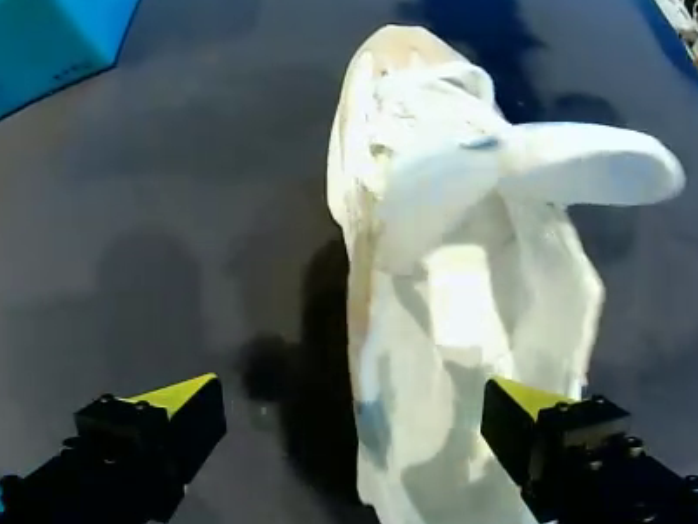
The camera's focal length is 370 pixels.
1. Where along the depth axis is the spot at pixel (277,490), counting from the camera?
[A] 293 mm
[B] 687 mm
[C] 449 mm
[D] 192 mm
D
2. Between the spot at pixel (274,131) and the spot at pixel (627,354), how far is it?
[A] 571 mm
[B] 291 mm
B
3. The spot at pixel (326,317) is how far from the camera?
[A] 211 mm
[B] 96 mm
A
